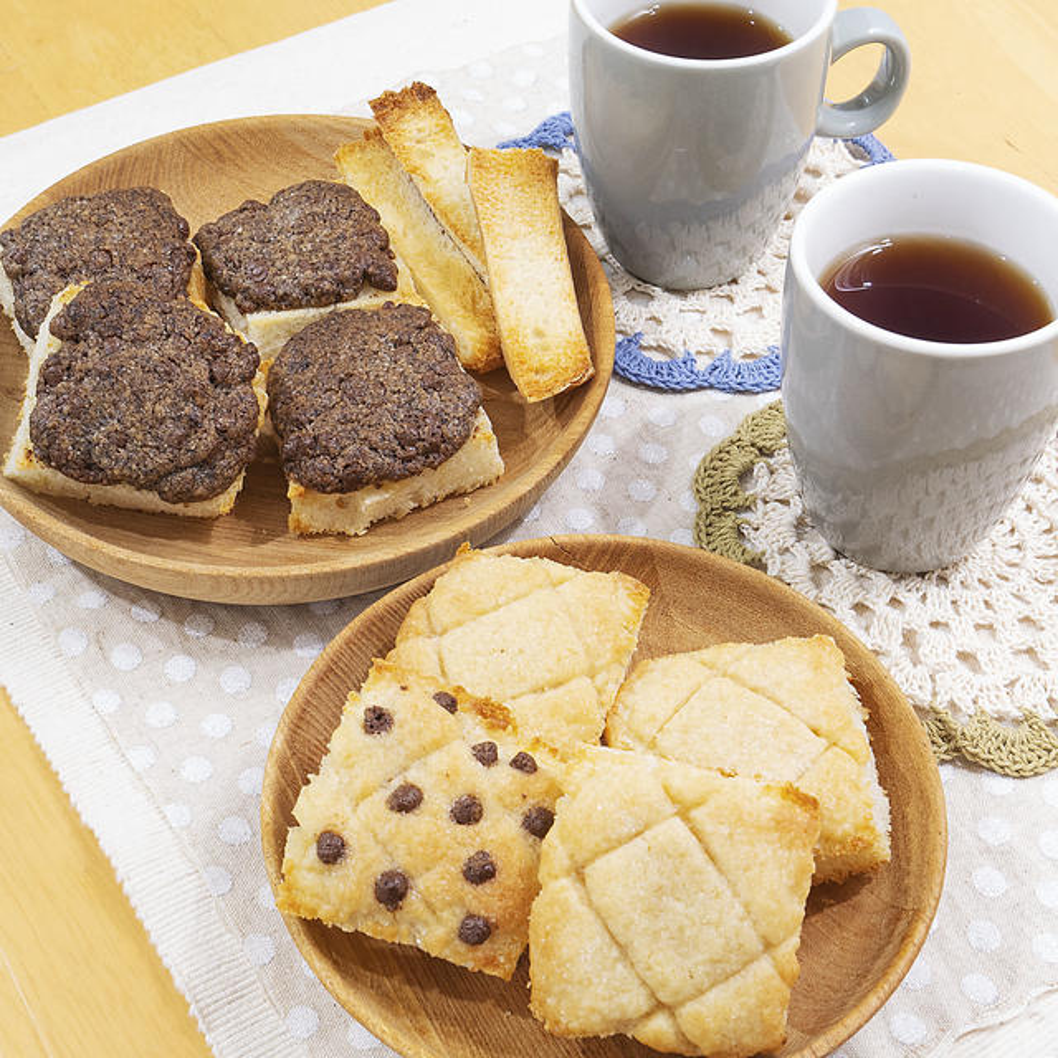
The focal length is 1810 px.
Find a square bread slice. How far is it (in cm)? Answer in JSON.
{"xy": [424, 824], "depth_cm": 43.3}
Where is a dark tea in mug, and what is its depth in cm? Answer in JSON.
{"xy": [938, 290], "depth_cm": 48.6}
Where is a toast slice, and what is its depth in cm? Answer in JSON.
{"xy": [528, 270], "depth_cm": 55.9}
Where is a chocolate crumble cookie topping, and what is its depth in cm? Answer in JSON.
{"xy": [146, 395], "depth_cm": 51.3}
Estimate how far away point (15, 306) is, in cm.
55.0
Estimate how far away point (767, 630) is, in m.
0.49
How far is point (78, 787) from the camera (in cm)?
49.0
